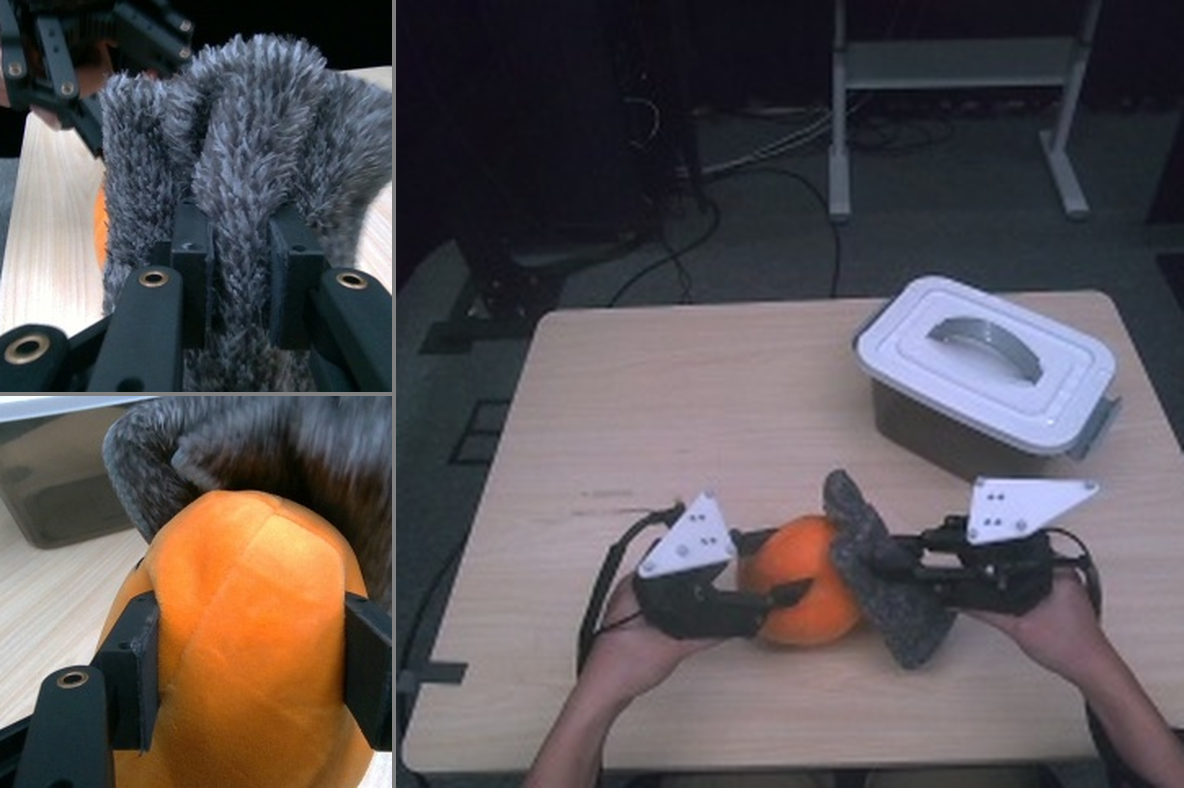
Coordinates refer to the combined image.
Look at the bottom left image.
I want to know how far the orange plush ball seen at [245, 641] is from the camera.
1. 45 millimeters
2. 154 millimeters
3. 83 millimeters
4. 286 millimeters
3

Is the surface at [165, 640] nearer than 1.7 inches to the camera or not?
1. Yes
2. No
2

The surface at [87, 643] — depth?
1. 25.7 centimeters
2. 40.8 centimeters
1

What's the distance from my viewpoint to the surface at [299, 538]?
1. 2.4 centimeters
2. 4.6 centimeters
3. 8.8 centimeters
3

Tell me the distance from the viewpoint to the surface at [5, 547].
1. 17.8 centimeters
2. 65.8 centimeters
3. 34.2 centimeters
3

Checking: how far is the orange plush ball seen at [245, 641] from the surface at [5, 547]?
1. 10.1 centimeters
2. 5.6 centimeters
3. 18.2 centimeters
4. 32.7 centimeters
4

